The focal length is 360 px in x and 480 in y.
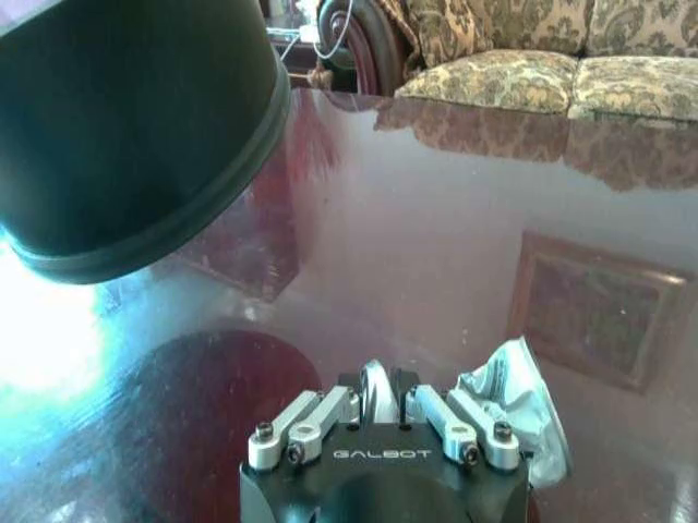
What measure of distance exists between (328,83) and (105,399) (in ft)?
4.27

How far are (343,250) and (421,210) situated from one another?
121 mm

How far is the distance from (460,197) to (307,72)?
3.961ft

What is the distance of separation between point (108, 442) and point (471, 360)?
271mm

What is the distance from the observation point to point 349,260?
15.33 inches

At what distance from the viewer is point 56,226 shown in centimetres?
20.6

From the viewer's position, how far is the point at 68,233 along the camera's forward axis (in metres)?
0.21

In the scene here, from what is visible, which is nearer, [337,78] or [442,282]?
[442,282]

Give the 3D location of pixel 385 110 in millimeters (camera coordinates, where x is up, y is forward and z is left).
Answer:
(256, 777, -73)

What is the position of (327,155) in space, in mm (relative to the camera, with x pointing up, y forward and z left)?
(143, 611, 42)

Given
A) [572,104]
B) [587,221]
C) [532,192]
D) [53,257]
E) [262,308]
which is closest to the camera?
[53,257]

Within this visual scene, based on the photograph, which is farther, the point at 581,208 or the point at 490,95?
the point at 490,95

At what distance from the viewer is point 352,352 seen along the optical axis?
0.29 metres

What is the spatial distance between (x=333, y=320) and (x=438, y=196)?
0.788ft

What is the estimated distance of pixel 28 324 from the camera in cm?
34.3

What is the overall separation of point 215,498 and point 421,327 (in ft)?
0.61

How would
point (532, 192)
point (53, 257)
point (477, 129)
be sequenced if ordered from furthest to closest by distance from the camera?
point (477, 129)
point (532, 192)
point (53, 257)

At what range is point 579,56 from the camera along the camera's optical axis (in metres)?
1.41

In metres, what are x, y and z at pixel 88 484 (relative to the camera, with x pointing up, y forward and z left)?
(-0.106, 0.226, 0.169)

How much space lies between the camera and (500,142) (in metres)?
0.62

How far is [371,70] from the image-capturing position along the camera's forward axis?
49.76 inches

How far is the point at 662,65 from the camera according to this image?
1086 mm
